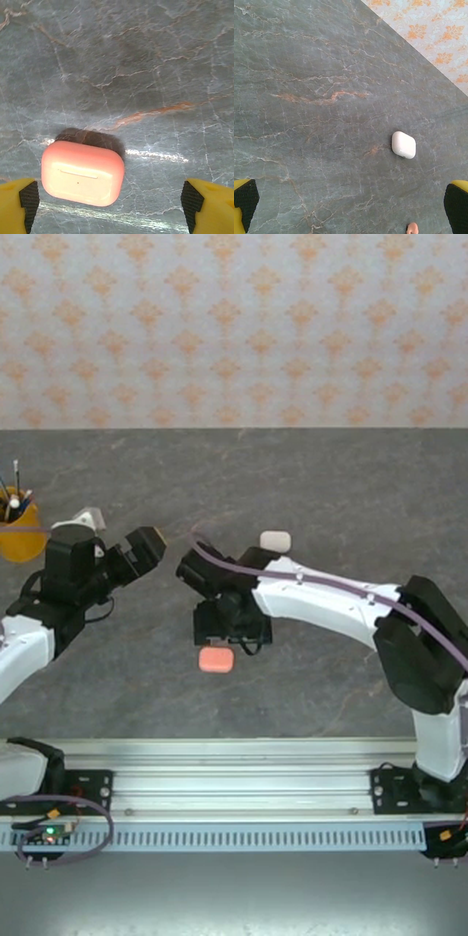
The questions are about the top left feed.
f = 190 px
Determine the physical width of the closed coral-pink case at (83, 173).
~5.8 centimetres
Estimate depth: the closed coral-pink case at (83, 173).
~12.8 centimetres
